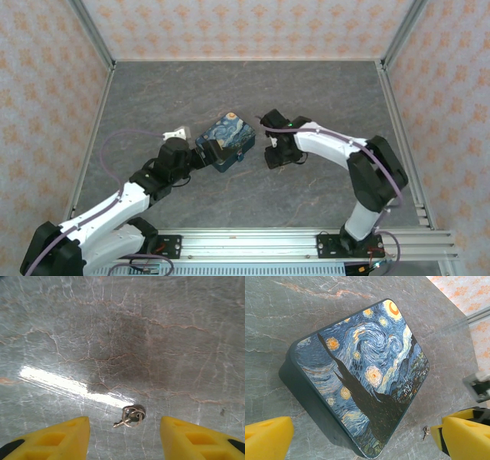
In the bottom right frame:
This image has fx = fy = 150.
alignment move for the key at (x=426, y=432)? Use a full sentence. To line the gripper up with the key at (x=426, y=432), it should move 12.4 cm right and 18.6 cm down.
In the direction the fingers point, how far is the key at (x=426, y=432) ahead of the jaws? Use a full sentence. Moving straight along its axis, the tool tip reaches the level of the key at (x=426, y=432) after 15.5 cm.
